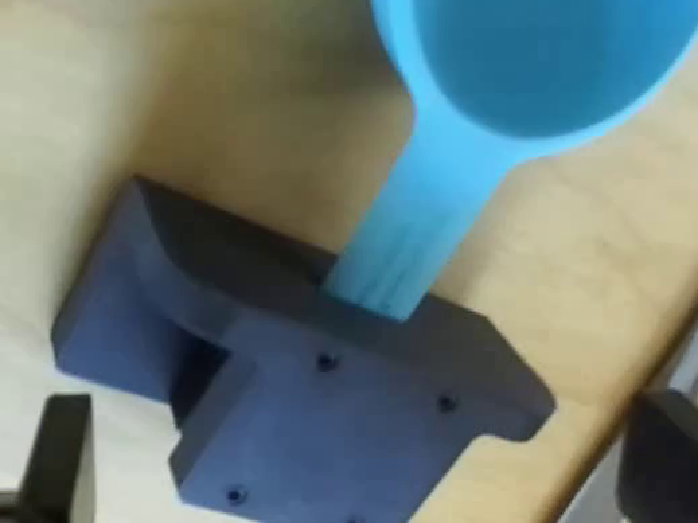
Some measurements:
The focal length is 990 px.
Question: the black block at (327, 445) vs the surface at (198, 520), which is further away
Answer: surface at (198, 520)

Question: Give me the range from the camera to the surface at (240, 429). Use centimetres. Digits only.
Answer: 18.5

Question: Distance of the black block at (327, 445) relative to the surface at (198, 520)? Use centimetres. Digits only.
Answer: 6.7

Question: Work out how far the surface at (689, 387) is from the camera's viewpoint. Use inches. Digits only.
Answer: 11.5

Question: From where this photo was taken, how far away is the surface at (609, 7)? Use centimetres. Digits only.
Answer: 20.7

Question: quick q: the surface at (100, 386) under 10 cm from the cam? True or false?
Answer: false

